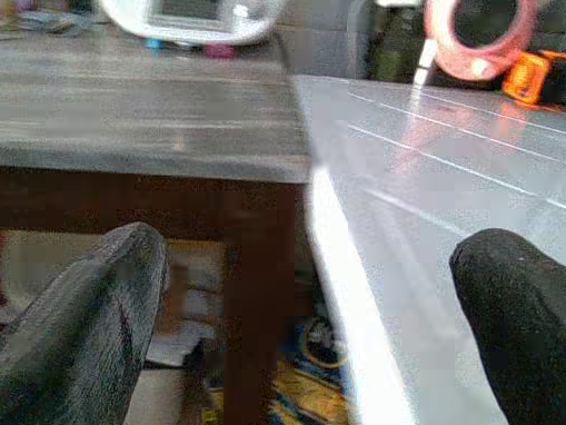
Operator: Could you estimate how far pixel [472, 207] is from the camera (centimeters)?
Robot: That's 30.2 cm.
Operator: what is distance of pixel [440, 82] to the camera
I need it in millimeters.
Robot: It's about 668 mm away.
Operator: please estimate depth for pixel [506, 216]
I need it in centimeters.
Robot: Pixel [506, 216] sits about 29.5 cm away.
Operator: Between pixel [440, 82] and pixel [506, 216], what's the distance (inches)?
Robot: approx 16.9 in
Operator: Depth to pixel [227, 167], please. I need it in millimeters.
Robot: It's 342 mm away.
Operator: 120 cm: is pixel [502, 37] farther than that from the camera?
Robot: Nope.
